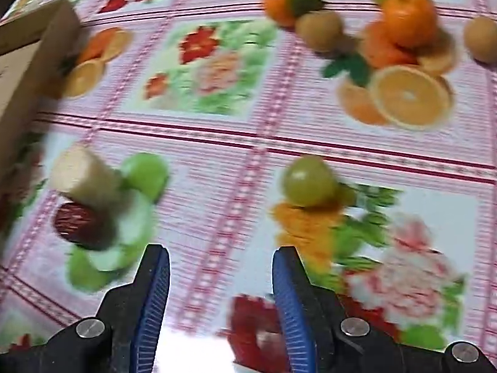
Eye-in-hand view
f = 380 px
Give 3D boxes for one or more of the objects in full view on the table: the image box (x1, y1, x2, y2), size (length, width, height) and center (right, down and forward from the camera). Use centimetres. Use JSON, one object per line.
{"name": "green grape", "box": [282, 156, 340, 207], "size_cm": [2.3, 1.8, 1.7], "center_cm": [2.8, 0.0, 16.6]}

